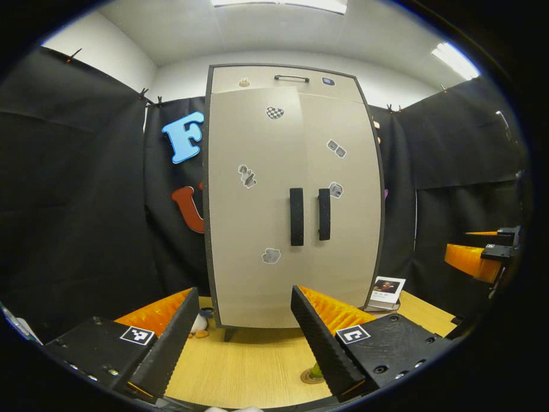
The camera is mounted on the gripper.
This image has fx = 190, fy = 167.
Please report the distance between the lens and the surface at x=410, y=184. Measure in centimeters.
Looks like 110.1 centimeters.
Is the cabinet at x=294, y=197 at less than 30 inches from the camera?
yes
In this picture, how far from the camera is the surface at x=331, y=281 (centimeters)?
Roughly 49.3 centimeters.
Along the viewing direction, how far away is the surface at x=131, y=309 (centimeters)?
Depth: 65.8 centimeters.
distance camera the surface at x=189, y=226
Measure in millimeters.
1018 millimeters or so.
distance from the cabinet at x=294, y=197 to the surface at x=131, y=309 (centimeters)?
The distance is about 103.2 centimeters.
